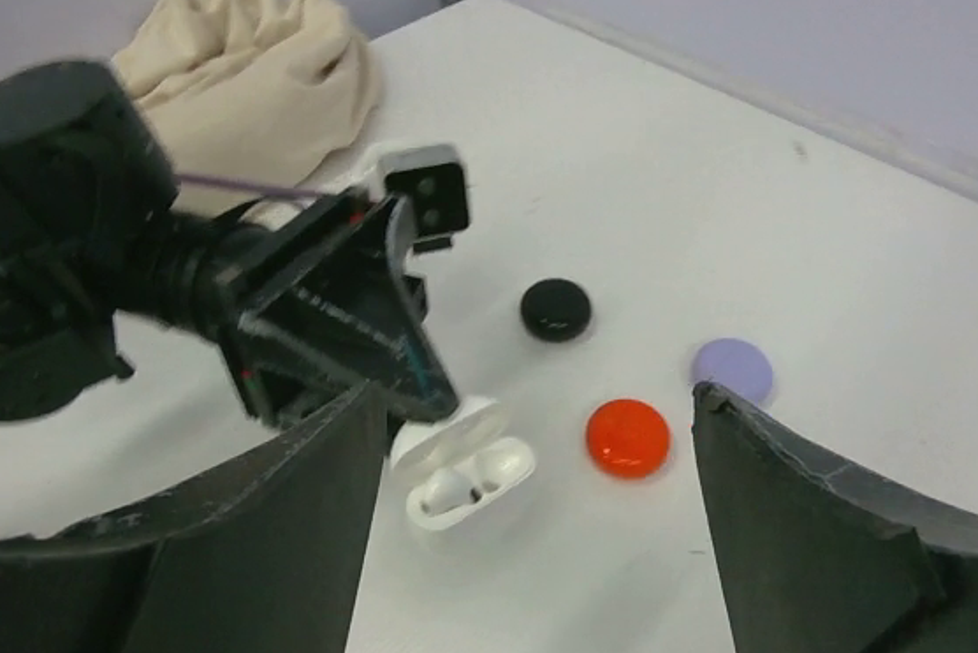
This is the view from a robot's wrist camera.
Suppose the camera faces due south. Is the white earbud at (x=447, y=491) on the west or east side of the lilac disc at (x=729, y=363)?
east

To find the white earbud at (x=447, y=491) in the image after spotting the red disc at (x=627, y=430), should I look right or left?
left

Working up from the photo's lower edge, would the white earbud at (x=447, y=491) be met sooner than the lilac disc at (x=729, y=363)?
yes

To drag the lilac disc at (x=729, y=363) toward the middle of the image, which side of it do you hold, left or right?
left

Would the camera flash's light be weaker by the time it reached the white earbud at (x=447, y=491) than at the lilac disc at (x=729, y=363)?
no

